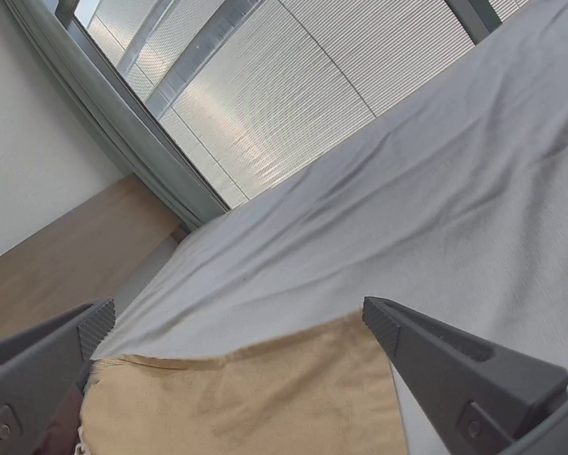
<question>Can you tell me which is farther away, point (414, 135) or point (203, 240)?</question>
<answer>point (203, 240)</answer>
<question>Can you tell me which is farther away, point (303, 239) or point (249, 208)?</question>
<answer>point (249, 208)</answer>
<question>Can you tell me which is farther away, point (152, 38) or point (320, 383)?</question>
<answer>point (152, 38)</answer>
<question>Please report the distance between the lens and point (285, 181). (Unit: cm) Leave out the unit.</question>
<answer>100.5</answer>
